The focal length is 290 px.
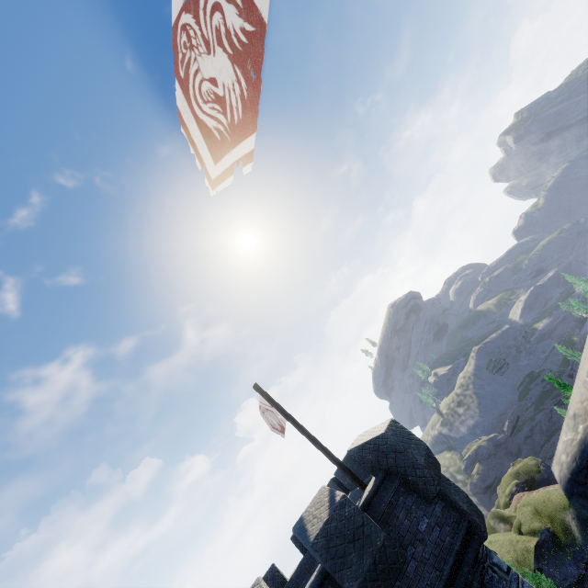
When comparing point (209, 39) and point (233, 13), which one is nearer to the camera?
point (233, 13)

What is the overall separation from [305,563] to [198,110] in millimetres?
18544

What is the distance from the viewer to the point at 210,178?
3.71 metres

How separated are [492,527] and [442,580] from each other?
172ft

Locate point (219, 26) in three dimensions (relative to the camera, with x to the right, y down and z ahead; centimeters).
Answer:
(-70, -251, 275)

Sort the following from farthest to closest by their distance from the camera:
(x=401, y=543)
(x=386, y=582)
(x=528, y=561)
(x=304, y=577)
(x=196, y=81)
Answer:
(x=528, y=561) → (x=304, y=577) → (x=401, y=543) → (x=386, y=582) → (x=196, y=81)

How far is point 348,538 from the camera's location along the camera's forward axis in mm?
6648

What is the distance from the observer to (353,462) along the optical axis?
10.4m

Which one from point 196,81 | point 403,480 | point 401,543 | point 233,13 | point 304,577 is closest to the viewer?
point 233,13

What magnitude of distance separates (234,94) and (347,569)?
878cm

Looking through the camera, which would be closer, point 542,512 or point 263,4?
point 263,4

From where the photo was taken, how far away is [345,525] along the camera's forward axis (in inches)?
268

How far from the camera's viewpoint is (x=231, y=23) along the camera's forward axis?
266 cm

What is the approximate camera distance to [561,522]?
3219 cm

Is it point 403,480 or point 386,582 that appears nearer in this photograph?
point 386,582

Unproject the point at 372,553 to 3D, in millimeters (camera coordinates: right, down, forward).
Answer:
(1735, 5731, 6492)

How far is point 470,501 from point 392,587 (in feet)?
10.4

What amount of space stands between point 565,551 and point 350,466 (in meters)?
37.7

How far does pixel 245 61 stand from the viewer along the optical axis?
2713mm

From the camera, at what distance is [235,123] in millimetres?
3086

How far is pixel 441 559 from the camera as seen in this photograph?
684 centimetres

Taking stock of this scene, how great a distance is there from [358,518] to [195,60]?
8.99 meters

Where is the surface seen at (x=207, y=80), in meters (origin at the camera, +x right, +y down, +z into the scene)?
(-0.92, -2.26, 3.11)
